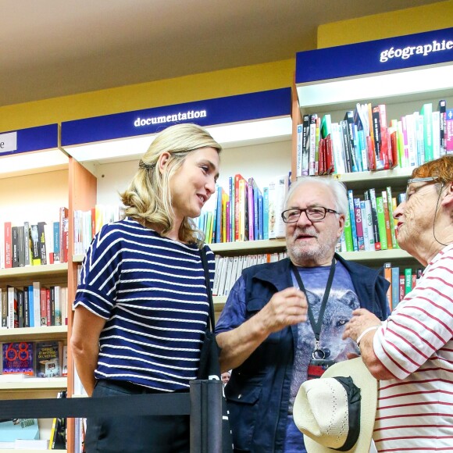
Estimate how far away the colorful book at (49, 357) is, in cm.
363.9
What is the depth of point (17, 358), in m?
3.713
